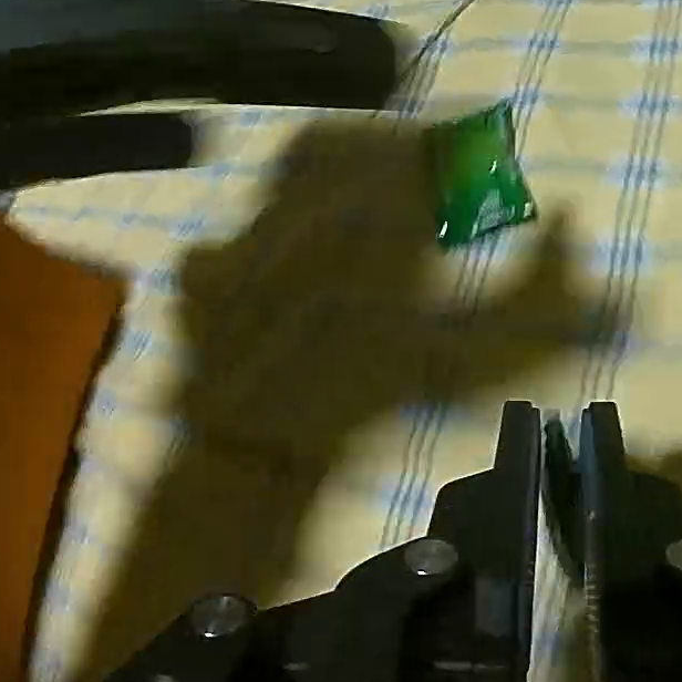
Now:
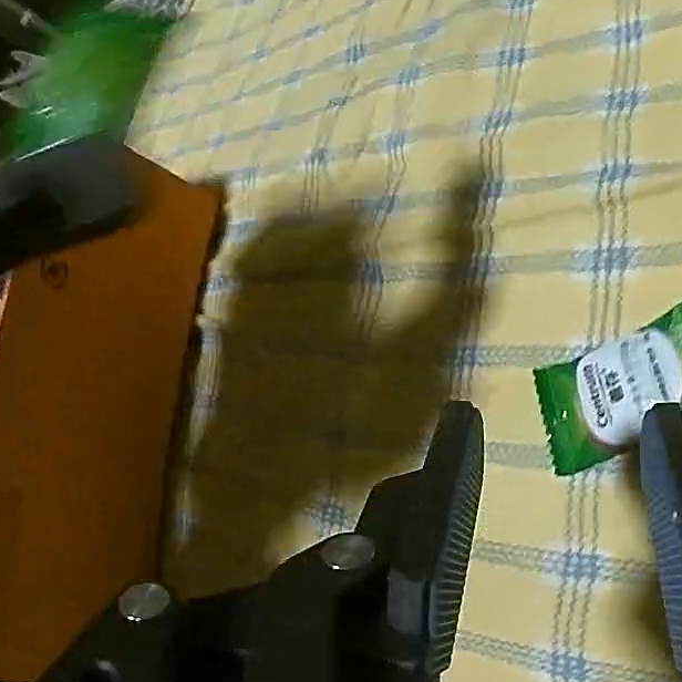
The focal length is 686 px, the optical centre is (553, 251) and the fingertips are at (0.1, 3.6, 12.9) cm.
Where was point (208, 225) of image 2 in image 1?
[101, 324]
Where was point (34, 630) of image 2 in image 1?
out of view
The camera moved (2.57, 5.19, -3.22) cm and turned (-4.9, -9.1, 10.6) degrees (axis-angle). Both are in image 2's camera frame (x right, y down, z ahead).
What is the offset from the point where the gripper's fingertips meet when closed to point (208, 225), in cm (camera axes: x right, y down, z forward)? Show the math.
Match in image 1: (101, 324)
Lens distortion: too large to triangulate
Depth ≈ 29.8 cm
Right of the camera ≈ -16.5 cm
Down from the camera ≈ -1.3 cm
Offset = (right, down, depth) − fingertips = (-16.5, -1.3, 29.8) − (0.1, 3.6, 12.9) = (-16.6, -4.9, 16.9) cm
Between the fingers? no
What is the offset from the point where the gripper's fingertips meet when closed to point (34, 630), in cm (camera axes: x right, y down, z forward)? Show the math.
Match in image 1: out of view, so can't triangulate
Depth ≈ 17.9 cm
Right of the camera ≈ -20.4 cm
Down from the camera ≈ 14.9 cm
Offset = (right, down, depth) − fingertips = (-20.4, 14.9, 17.9) − (0.1, 3.6, 12.9) = (-20.5, 11.3, 5.0) cm
Between the fingers? no
